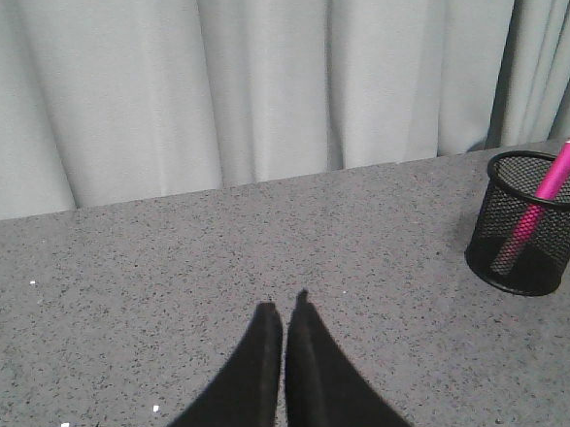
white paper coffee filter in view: N
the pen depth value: 15.7 inches
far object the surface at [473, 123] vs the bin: the surface at [473, 123]
